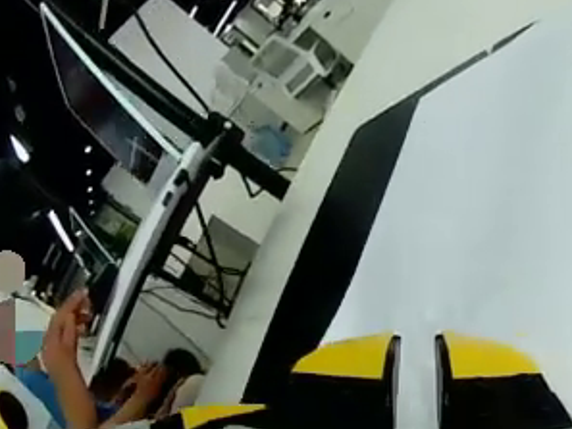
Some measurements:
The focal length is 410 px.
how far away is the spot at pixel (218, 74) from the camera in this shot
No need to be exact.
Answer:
155 inches
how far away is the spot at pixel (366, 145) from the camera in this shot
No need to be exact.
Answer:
15 inches
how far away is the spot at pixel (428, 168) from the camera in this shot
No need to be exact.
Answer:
10 inches
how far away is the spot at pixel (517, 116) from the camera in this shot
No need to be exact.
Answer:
8 inches
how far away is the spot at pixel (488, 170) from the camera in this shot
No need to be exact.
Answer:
8 inches
